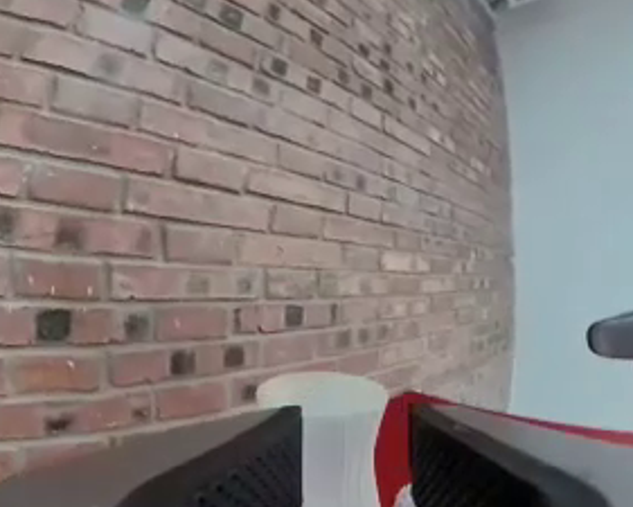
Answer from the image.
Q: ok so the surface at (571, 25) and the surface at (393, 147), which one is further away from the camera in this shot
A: The surface at (571, 25) is deeper.
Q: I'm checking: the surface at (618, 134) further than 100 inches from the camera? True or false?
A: false
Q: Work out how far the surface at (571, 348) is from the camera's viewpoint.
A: Roughly 50.2 inches from the viewpoint.
